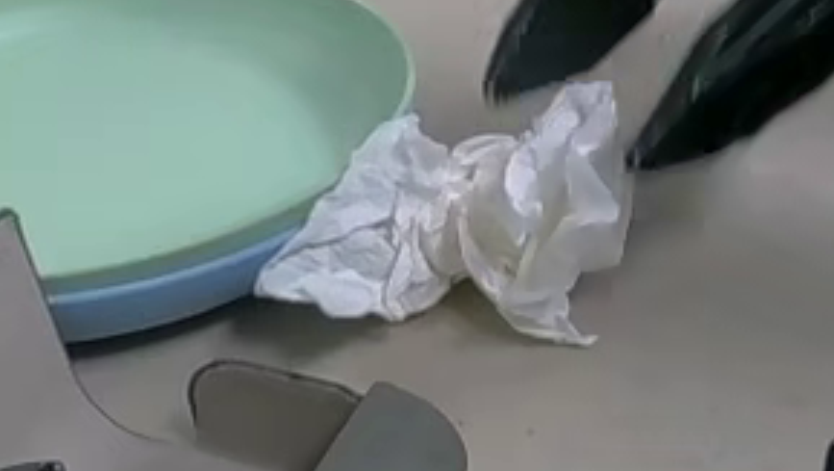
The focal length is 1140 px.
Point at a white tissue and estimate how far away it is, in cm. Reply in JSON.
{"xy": [518, 215], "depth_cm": 25.2}
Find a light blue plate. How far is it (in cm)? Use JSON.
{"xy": [125, 307], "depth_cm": 25.0}
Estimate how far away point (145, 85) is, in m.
0.365
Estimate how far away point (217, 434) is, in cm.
23.6
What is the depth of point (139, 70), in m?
0.372
